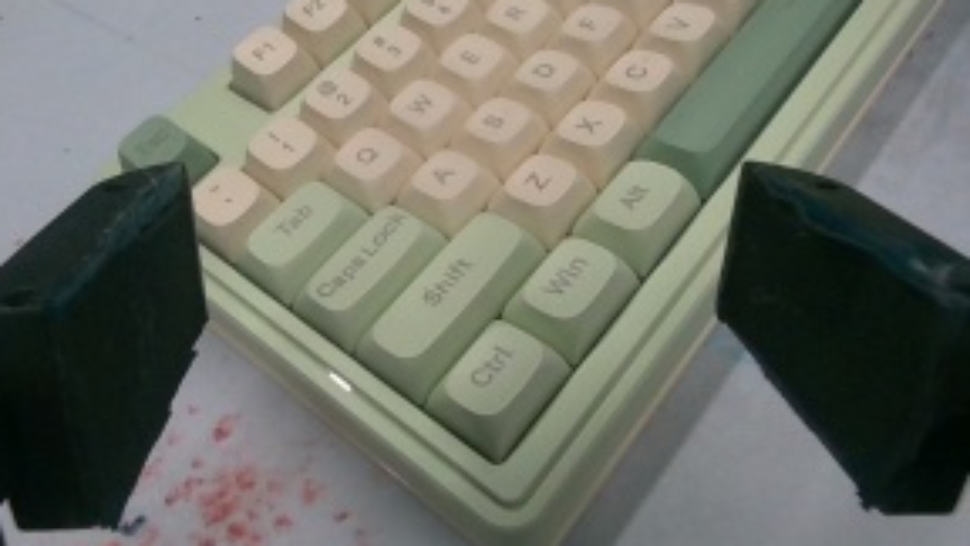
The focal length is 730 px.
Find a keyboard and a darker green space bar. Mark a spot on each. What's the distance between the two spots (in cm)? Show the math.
Keyboard: at (631, 21), depth ≈ 17.9 cm
Darker green space bar: at (705, 133), depth ≈ 15.3 cm
Gap across the image ≈ 3.3 cm
Depth gap = 17.9 − 15.3 = 2.6 cm
Straight-line distance = √(gap across the image² + depth gap²) = √(3.3² + 2.6²) = 4.2 cm
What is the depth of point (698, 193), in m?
0.152
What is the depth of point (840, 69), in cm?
16.5
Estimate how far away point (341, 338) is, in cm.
14.7
